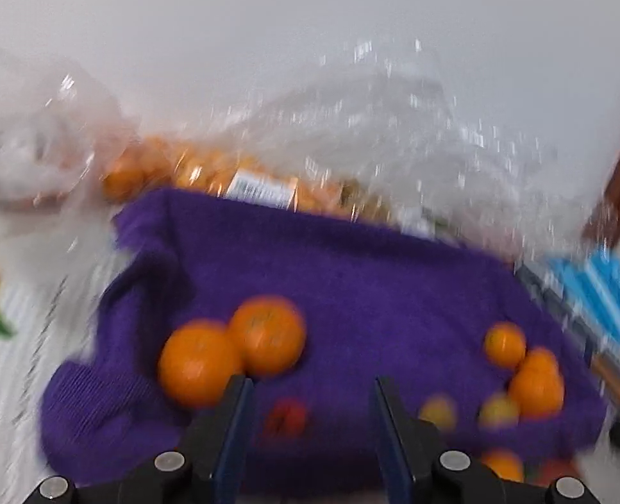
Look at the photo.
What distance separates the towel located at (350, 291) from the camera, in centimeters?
30.0 cm or so.
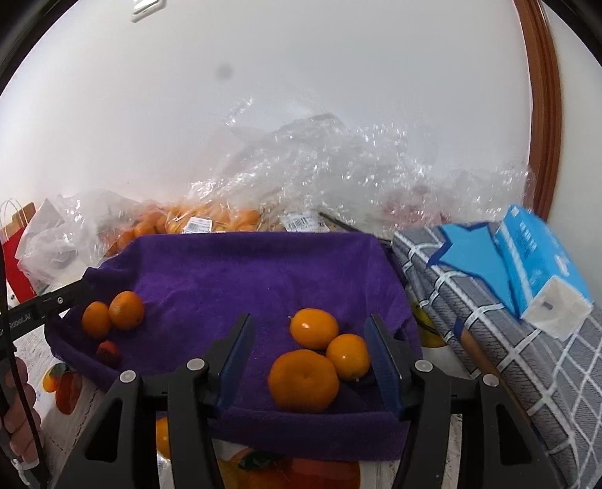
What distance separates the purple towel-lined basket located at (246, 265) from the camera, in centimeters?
27.8 cm or so.
